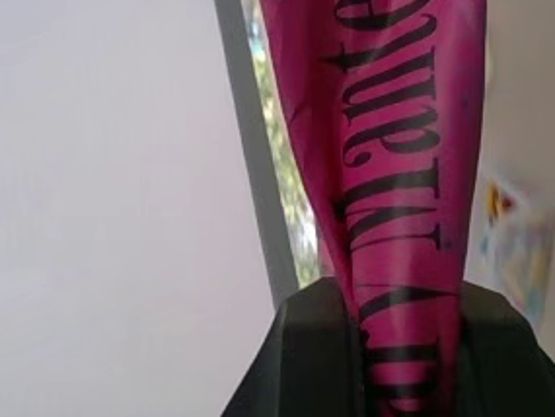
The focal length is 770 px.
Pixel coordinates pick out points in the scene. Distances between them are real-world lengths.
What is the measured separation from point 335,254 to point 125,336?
26.24 inches

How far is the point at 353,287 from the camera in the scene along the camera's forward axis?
7.4cm

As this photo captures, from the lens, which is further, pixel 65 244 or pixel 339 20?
pixel 65 244

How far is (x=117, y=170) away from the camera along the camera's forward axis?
724mm

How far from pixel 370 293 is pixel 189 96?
68.6 cm

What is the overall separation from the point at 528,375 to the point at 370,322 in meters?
0.01

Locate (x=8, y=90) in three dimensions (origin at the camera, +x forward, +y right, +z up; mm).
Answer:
(709, -242, 106)

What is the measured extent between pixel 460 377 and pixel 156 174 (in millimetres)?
676

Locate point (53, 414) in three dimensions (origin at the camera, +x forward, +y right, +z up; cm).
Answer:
(69.8, -20.3, -18.7)

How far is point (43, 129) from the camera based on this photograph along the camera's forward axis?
71.3 cm

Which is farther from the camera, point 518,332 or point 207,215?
point 207,215

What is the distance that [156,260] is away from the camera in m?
0.73

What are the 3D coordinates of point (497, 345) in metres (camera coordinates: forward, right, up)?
(0.071, 0.021, -0.013)

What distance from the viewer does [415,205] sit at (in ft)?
0.23

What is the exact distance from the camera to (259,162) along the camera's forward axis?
0.73 meters

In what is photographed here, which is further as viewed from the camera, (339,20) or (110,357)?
(110,357)

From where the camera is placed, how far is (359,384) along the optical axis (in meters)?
0.07

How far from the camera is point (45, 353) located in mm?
700

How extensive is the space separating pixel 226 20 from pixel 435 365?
0.71 metres

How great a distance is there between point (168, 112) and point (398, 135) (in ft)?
2.23

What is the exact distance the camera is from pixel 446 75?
72mm
